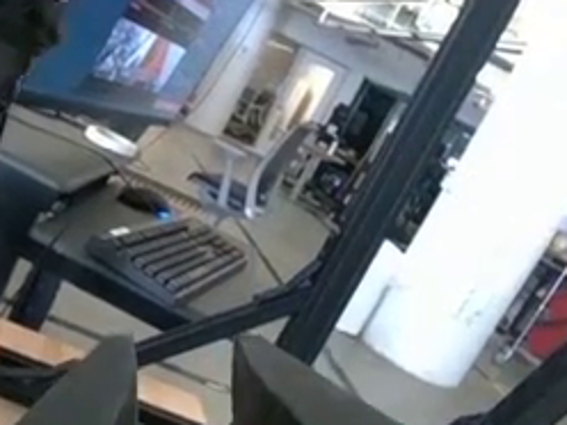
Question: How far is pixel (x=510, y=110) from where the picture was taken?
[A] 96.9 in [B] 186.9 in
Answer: B

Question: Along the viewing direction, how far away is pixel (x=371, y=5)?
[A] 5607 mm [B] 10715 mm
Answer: A

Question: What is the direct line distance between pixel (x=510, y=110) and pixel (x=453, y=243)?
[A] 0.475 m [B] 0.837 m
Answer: B

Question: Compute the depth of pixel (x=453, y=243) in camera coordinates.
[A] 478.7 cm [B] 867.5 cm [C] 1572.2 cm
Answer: A

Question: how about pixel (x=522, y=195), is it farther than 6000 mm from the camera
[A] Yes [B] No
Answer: B

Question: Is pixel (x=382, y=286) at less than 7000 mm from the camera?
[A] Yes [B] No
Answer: A

